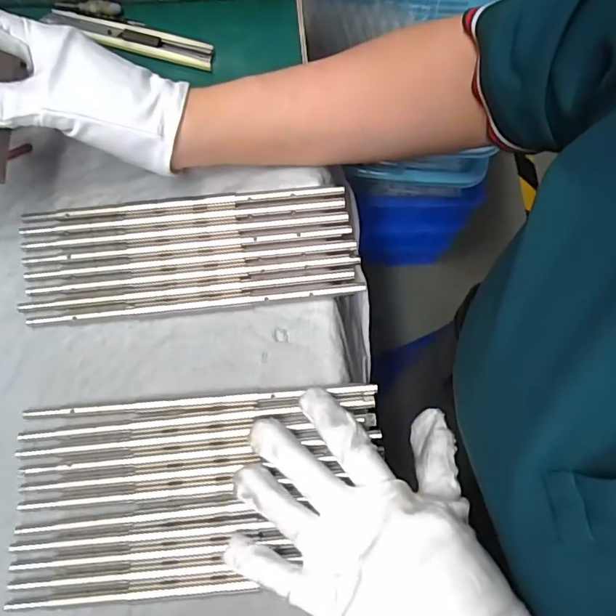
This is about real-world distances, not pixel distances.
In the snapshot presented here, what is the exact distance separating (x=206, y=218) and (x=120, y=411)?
0.439 ft

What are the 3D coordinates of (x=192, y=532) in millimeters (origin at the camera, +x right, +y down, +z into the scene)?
(-66, 129, 295)

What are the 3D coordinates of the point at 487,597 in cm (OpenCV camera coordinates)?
(8.1, 13.1, 23.2)

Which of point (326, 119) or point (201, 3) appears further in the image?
point (201, 3)

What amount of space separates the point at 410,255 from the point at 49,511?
0.851 m

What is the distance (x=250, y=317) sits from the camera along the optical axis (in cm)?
32.9

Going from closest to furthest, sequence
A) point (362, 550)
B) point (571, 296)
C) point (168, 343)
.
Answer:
point (571, 296) → point (362, 550) → point (168, 343)

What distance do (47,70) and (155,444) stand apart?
21.4cm

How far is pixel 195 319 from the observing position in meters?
0.327

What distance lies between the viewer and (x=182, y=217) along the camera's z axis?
338 mm

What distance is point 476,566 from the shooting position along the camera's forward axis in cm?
24.3

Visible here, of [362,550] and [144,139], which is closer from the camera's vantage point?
[362,550]

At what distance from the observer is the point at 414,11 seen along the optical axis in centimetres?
73.5

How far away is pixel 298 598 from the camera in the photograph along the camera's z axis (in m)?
0.262

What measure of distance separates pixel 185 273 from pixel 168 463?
0.117 meters

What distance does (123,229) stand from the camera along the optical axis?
336mm

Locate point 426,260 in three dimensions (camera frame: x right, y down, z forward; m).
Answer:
(0.248, -0.099, 1.069)

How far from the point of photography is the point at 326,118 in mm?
315

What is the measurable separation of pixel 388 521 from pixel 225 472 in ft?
0.329

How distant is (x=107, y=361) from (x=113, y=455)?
0.058m

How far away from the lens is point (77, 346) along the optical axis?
0.326 metres

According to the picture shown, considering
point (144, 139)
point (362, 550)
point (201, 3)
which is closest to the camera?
point (362, 550)
